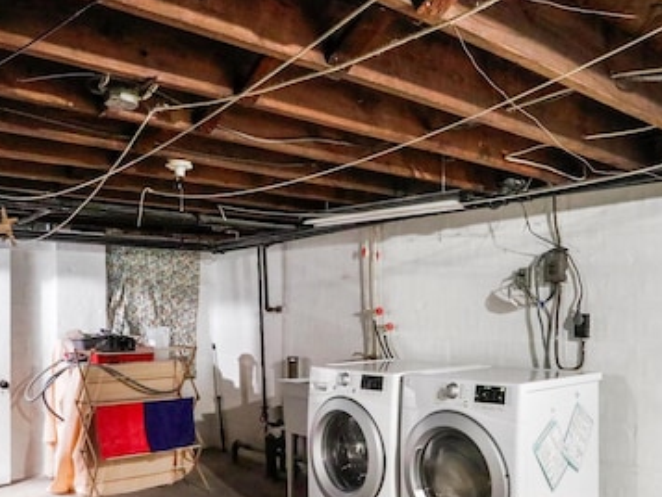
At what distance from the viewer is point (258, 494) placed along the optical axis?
4.33 m

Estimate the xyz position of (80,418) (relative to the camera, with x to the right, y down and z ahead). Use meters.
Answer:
(-1.76, 1.21, 4.34)

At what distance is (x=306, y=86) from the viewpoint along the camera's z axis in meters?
2.33

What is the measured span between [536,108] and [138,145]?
171cm

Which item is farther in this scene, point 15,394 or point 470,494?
point 15,394

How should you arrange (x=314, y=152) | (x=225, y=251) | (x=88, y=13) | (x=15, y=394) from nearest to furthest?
1. (x=88, y=13)
2. (x=314, y=152)
3. (x=15, y=394)
4. (x=225, y=251)

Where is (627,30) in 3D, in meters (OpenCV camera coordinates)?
(0.94, -0.68, 1.97)

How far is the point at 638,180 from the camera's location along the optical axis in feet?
9.72

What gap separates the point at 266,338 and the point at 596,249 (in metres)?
3.03

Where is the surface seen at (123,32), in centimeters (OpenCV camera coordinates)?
(-61, -63, 196)

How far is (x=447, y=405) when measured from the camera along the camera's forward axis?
2.71 metres

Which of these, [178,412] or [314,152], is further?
[178,412]

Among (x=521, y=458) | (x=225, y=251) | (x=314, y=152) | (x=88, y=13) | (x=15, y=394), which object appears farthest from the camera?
(x=225, y=251)

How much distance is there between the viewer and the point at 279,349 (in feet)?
17.0

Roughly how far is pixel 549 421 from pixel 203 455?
3.80 meters

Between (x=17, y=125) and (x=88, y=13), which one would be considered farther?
(x=17, y=125)

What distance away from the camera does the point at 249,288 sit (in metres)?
5.55

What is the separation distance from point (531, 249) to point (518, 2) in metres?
1.90

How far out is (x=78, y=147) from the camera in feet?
9.77

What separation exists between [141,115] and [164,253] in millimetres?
3566

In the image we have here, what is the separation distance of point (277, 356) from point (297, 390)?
1.19 m

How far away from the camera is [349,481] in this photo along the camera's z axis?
3.24 metres

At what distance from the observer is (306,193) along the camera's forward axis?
154 inches
